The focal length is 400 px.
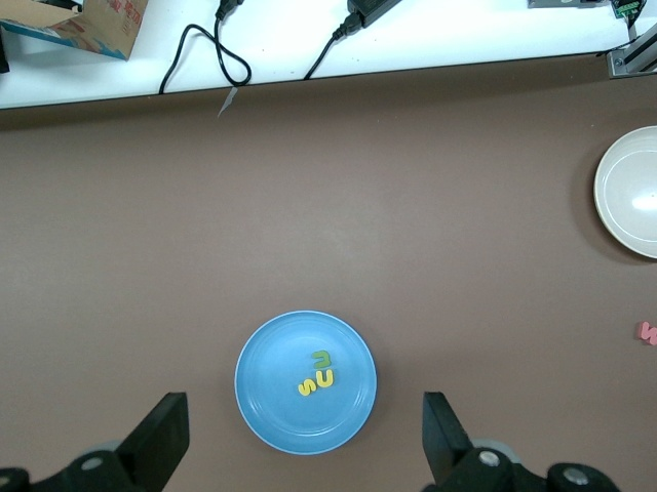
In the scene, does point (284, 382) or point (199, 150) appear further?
point (199, 150)

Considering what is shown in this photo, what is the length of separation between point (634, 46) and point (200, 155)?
68.1 centimetres

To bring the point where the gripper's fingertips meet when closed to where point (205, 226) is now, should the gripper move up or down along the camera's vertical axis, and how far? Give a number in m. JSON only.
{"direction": "up", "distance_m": 0.100}

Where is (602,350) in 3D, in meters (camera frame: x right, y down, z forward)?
(0.394, 0.146, 0.575)

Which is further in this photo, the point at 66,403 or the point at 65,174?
the point at 65,174

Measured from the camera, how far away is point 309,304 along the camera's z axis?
0.592 m

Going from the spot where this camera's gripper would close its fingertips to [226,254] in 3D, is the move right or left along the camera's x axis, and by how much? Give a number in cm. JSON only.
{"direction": "left", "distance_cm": 14.9}

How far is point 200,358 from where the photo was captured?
0.586 meters

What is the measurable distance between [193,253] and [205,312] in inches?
3.57

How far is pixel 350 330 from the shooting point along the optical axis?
0.566 metres

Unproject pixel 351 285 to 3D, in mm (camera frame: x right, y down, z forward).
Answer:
(29, 52, 594)

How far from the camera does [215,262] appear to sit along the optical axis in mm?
601

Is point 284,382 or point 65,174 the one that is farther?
point 65,174

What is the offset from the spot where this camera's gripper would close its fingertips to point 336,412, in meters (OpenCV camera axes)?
(0.017, 0.169, 0.401)

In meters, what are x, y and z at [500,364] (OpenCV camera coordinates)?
(0.245, 0.166, 0.576)

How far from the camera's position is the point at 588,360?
1.882ft

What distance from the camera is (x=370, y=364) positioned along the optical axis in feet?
1.841

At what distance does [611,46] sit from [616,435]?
59.1cm

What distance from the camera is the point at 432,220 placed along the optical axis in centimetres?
60.1

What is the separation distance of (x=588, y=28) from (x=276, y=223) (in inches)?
23.04

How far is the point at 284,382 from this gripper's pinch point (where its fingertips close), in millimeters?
432

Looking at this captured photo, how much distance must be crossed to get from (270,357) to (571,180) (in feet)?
1.724

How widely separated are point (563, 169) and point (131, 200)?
2.188 ft

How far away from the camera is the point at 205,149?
2.039ft

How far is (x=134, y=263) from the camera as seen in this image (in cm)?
60.4
